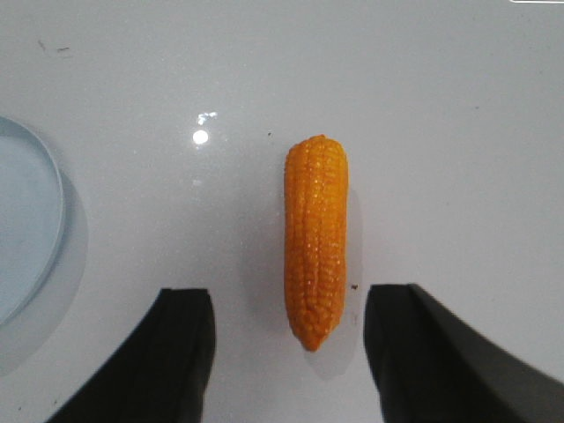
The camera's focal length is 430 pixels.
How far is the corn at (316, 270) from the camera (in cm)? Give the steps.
True size ≈ 13.6 cm
Opposite edges: (316, 136), (316, 350)
Apparent size = 350 - 136 = 214 px
Depth = focal length · true size / apparent size = 430 · 13.6 / 214 = 27.3 cm
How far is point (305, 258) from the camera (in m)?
0.262
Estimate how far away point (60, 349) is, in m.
0.292
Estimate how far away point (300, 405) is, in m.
0.273
